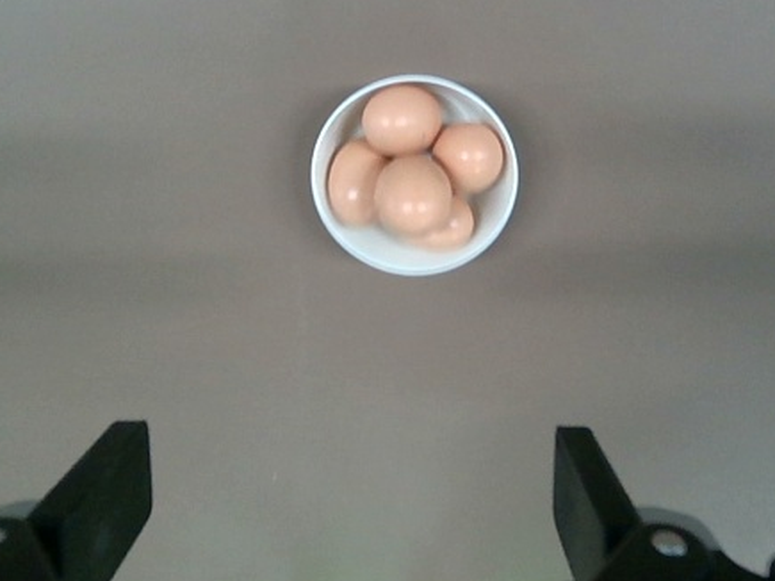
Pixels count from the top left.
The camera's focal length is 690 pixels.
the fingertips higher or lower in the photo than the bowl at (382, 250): lower
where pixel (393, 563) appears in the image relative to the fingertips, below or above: below
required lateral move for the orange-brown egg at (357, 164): left
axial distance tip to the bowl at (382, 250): 256 millimeters
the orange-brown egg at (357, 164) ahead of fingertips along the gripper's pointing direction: 242 millimeters
